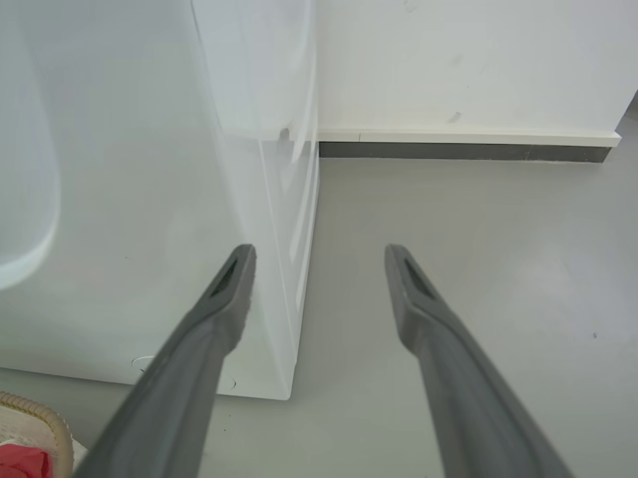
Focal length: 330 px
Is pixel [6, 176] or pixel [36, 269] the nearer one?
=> pixel [6, 176]
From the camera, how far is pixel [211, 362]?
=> roughly 7.3cm
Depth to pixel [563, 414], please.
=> roughly 40.7cm
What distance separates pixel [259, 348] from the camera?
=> roughly 30.4cm
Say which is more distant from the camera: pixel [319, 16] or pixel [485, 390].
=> pixel [319, 16]
